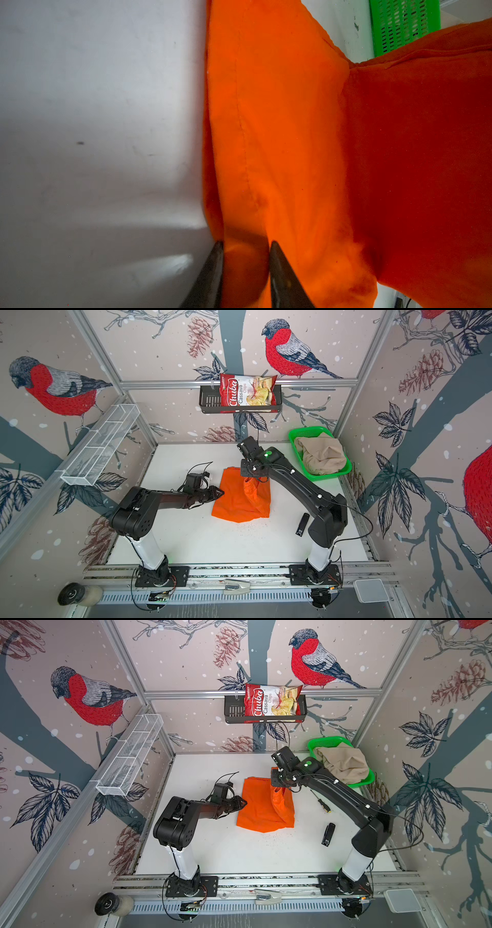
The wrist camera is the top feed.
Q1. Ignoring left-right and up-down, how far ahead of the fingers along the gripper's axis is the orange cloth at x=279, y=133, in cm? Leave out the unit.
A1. 5.2

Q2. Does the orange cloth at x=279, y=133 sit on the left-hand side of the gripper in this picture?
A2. Nope.

